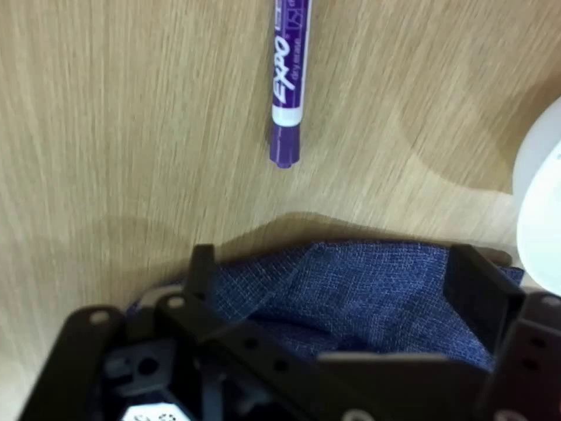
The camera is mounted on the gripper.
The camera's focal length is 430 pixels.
Query: how far between the surface at x=319, y=205 and the surface at x=482, y=310
In centimetres, please. Number only.
Result: 15.9
Query: Is the surface at x=362, y=122 less than 10 cm away from where the picture was taken?
Result: no
Query: Estimate how far the surface at x=470, y=378 lies from the surface at x=237, y=142 in the physical scene. In centimetres, please. Number only.
Result: 19.7
Query: What's the distance from my viewpoint to the surface at x=470, y=378, in centimetres? Number only.
Result: 9.3
Query: Is it the case that the surface at x=2, y=164 is closer to the camera than the surface at x=400, y=397?
Result: no
Query: Checking: how far is the surface at x=400, y=397 from the surface at x=362, y=122, in centimetres? Number only.
Result: 19.7
Query: How big is the depth gap between the surface at x=237, y=142 and the surface at x=482, y=310, in centimetres? Number only.
Result: 12.2
Query: the surface at x=319, y=205 further than 40 cm from cam
Result: no
